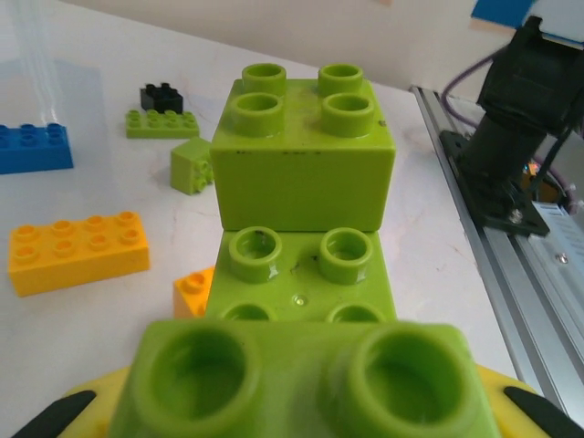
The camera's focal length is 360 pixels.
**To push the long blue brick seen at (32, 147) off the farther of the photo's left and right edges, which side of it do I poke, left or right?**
left

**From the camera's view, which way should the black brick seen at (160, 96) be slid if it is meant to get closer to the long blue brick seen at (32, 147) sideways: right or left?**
left

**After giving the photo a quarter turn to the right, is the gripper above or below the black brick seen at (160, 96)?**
below

